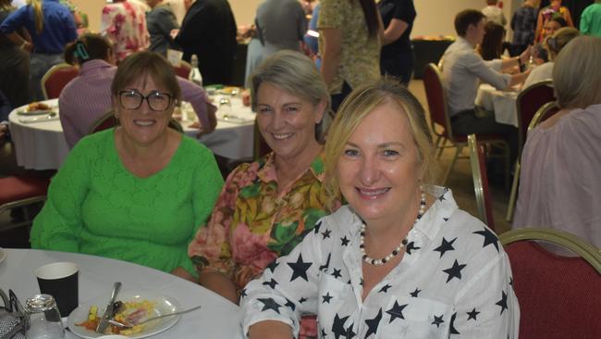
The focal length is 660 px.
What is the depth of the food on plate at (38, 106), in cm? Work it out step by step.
Opposite edges: (26, 109), (50, 107)
True size parallel to the image plane ≈ 16.4 cm
Size in pixels = √((50 - 26)² + (109 - 107)²) = 24 px
Depth = focal length × true size / size in pixels = 660 × 16.4 / 24 = 451.0 cm
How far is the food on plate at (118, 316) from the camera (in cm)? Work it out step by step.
Opposite edges: (74, 324), (144, 324)
True size parallel to the image plane ≈ 16.2 cm
Size in pixels = 144 - 74 = 70 px
Depth = focal length × true size / size in pixels = 660 × 16.2 / 70 = 152.7 cm
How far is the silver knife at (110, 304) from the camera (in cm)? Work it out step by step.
Opposite edges: (120, 282), (100, 333)
True size parallel to the image plane ≈ 12.7 cm
Size in pixels = √((120 - 100)² + (333 - 282)²) = 55 px
Depth = focal length × true size / size in pixels = 660 × 12.7 / 55 = 152.4 cm
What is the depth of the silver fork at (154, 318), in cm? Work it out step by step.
Opposite edges: (107, 322), (199, 308)
True size parallel to the image plane ≈ 21.1 cm
Size in pixels = √((199 - 107)² + (322 - 308)²) = 93 px
Depth = focal length × true size / size in pixels = 660 × 21.1 / 93 = 149.7 cm
